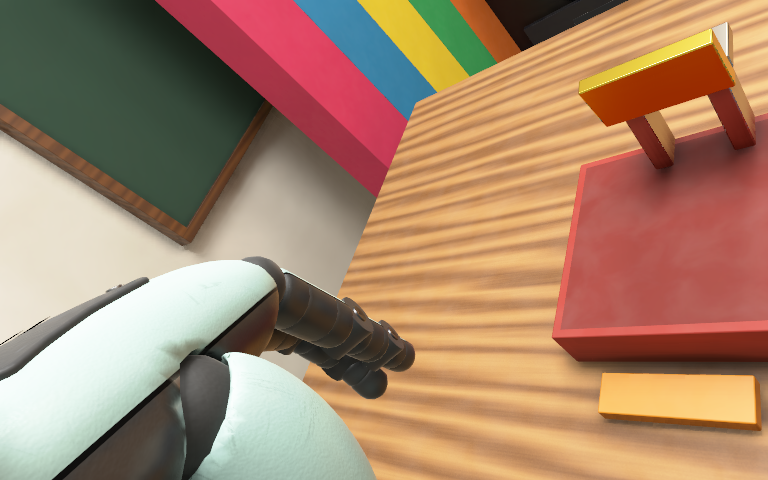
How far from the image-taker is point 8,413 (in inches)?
2.11

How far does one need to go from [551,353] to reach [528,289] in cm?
11.0

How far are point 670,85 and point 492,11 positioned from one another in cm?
157.7

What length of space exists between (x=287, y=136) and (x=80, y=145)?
64.8 cm

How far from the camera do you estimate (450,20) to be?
170.4 centimetres

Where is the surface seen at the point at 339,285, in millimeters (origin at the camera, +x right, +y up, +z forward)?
(-153, -156, 1793)

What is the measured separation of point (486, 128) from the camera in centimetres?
104.5

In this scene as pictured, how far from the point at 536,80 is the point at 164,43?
102.9 cm

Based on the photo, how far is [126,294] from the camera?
8.4cm

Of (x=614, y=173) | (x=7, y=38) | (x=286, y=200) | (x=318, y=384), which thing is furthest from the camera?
(x=286, y=200)

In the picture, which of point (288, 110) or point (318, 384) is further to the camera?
point (288, 110)

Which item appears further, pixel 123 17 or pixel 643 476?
pixel 123 17

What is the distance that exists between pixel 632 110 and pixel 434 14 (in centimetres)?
126.4

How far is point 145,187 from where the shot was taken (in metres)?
1.346

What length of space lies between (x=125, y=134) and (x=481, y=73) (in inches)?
35.49

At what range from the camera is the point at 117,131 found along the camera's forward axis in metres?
1.321

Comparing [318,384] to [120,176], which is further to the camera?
[120,176]

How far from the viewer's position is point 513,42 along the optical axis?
6.473 ft

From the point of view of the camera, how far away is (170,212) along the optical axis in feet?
4.527

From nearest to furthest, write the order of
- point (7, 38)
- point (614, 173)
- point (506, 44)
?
point (614, 173) < point (7, 38) < point (506, 44)

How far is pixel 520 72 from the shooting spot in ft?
3.540

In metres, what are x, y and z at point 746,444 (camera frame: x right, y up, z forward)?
(0.318, -0.180, 0.458)

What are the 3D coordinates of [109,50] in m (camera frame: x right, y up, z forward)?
(-0.705, 0.487, 1.340)
